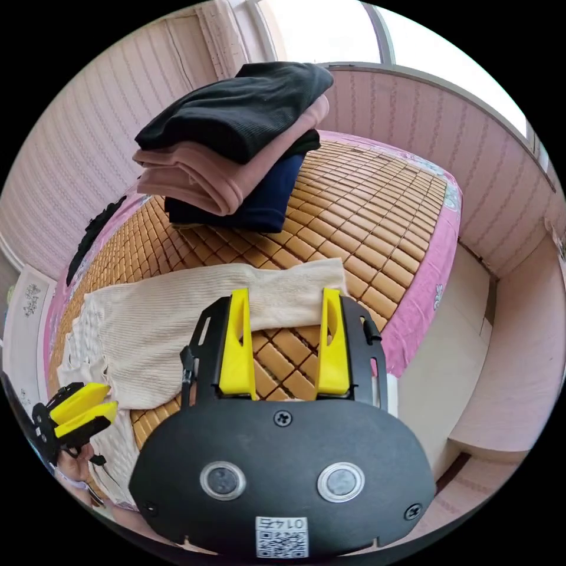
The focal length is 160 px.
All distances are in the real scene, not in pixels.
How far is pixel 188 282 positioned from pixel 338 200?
27.3cm

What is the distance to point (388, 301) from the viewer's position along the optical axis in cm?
16.1

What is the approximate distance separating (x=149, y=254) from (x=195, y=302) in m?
0.242

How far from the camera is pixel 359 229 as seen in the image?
0.698 feet

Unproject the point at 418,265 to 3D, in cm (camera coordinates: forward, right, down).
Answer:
(17.0, 17.5, -3.0)

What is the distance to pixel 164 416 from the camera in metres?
0.146

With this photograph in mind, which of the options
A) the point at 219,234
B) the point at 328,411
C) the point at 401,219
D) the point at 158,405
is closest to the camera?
the point at 328,411

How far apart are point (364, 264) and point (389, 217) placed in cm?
11.0

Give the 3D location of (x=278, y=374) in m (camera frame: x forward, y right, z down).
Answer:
(0.151, -0.005, 0.085)

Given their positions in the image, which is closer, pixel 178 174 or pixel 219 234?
pixel 178 174

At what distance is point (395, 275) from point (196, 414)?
8.55 inches

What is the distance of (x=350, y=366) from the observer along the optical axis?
0.214 ft

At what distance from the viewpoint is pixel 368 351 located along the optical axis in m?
0.071

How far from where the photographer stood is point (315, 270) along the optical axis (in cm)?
17.6

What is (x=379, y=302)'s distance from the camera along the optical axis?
0.162 meters

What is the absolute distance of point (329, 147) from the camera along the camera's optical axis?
0.381 metres

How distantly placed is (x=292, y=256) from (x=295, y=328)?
9.4 cm

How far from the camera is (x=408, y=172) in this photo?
0.272 metres

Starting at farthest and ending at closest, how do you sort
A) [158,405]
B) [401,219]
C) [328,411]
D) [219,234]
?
1. [219,234]
2. [401,219]
3. [158,405]
4. [328,411]

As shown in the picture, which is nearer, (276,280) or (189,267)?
(276,280)

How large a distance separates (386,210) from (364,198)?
0.143ft

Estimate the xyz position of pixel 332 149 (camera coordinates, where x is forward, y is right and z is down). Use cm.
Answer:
(36.8, 14.3, -40.2)

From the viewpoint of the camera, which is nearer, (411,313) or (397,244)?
(411,313)
